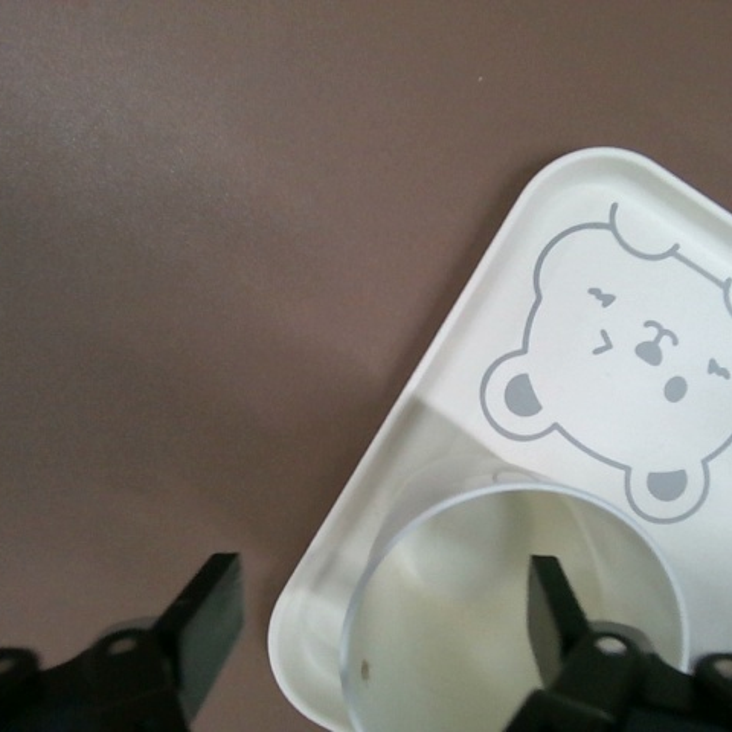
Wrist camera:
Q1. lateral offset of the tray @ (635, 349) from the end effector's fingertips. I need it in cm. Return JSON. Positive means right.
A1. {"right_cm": 8.6}

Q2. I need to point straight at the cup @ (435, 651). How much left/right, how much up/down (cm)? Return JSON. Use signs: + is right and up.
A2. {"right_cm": 1.5, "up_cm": -3.0}

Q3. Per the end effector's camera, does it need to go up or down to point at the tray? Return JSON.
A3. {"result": "up"}

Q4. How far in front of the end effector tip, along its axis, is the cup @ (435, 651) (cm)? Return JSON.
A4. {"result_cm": 2.4}

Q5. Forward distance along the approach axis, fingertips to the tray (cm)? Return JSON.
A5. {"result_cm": 5.2}

